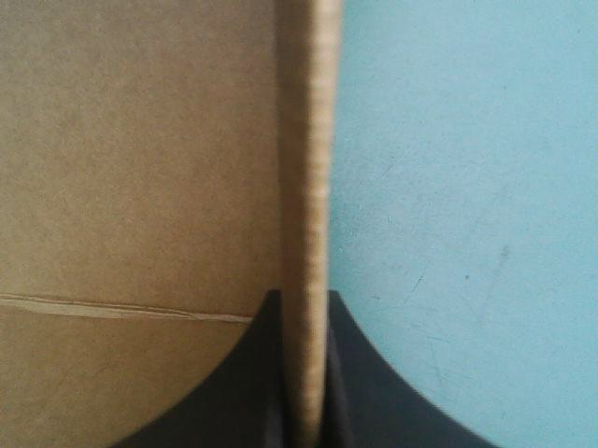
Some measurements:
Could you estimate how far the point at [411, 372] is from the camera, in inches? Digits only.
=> 14
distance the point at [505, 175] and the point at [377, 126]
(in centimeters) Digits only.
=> 12
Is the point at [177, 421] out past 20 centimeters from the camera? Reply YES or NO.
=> NO
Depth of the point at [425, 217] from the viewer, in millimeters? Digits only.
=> 392
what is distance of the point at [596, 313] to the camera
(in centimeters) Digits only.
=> 37
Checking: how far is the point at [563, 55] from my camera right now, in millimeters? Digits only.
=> 417
